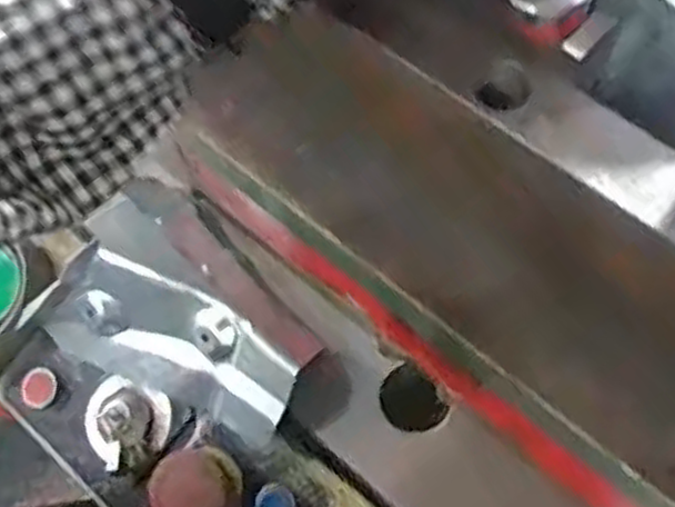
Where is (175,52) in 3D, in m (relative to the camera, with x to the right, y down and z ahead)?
(-0.064, -0.080, 0.326)

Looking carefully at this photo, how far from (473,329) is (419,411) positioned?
145 mm

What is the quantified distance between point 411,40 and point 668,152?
0.456ft

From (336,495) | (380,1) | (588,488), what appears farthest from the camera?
(336,495)

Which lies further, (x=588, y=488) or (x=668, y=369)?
(x=588, y=488)

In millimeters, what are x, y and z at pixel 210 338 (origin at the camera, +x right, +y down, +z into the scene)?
(-89, 60, 578)

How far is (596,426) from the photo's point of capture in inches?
16.92

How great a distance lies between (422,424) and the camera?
57.2cm

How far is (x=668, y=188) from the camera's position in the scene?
1.224ft

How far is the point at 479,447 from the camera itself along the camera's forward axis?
0.554 m

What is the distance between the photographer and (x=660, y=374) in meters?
0.433

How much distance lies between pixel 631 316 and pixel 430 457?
187 millimetres

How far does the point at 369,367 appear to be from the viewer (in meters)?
0.587

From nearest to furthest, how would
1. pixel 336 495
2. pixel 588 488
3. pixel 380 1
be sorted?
pixel 380 1, pixel 588 488, pixel 336 495

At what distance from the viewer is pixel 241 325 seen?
563 mm

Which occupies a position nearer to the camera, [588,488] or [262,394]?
[588,488]

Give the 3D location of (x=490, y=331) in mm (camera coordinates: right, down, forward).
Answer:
(83, 43, 444)

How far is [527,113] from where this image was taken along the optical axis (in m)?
0.392

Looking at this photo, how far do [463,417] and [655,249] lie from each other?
0.191 metres

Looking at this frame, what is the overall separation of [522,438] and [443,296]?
0.117m

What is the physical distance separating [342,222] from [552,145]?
0.156 meters

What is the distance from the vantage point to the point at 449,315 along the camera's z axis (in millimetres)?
456

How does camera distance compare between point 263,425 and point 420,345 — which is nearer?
point 420,345
